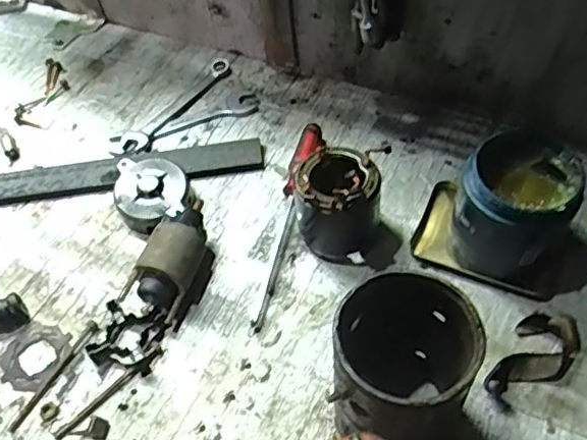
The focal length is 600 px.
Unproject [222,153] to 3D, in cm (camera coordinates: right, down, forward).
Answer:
(-7.5, -7.1, 64.2)

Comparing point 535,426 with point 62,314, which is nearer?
point 535,426

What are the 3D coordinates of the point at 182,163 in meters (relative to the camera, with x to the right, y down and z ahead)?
(-0.116, -0.059, 0.636)

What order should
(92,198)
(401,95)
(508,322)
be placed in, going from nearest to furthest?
1. (508,322)
2. (92,198)
3. (401,95)

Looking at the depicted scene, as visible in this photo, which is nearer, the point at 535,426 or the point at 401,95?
the point at 535,426

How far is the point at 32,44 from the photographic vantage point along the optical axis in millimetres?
805

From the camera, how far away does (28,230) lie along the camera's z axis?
0.61 meters

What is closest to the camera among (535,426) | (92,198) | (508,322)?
(535,426)

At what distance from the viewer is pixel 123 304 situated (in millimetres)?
531

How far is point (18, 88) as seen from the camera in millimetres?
745

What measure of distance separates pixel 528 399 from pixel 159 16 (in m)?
0.62

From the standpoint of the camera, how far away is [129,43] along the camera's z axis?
78.8 centimetres

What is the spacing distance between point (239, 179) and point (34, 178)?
21.7 centimetres

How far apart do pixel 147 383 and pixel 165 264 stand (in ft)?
0.32

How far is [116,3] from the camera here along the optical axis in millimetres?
797

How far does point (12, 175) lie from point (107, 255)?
15.3cm

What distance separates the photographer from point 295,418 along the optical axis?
0.47 m

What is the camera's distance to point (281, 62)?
71.1cm

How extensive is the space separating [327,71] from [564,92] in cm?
25.7

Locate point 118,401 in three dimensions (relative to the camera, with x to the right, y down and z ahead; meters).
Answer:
(-0.141, 0.147, 0.488)

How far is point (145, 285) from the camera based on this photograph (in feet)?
1.69

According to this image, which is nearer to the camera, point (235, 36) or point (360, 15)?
point (360, 15)

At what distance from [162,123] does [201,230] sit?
19.0 cm
